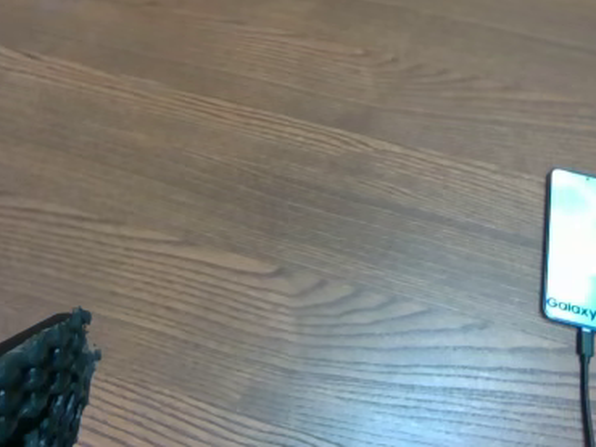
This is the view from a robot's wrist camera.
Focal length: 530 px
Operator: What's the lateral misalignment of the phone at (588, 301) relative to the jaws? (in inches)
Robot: right: 8.5 in
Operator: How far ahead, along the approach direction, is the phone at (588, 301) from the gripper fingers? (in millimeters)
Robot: 283 mm
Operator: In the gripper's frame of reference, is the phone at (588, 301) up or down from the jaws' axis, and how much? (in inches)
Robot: down: 9.4 in
